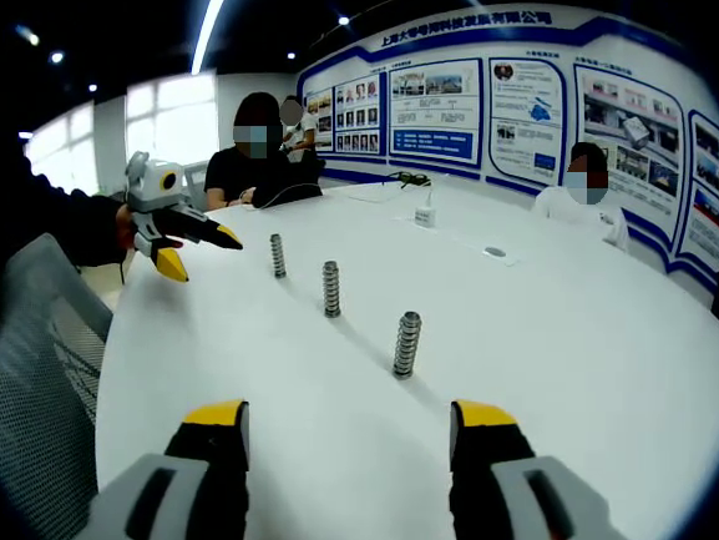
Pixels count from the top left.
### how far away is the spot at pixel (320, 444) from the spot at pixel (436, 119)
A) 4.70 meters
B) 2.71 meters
B) 2.71 meters

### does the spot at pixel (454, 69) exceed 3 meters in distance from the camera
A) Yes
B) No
B) No

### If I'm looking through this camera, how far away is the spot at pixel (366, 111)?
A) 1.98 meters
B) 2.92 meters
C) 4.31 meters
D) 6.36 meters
B) 2.92 meters

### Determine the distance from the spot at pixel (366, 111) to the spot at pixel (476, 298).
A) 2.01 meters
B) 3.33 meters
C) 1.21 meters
B) 3.33 meters

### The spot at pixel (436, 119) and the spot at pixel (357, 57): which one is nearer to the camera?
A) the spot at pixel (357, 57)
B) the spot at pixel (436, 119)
B) the spot at pixel (436, 119)

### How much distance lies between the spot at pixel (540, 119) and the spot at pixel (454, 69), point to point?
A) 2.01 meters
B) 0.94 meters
B) 0.94 meters

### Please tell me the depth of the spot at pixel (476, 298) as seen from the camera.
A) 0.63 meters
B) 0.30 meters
B) 0.30 meters

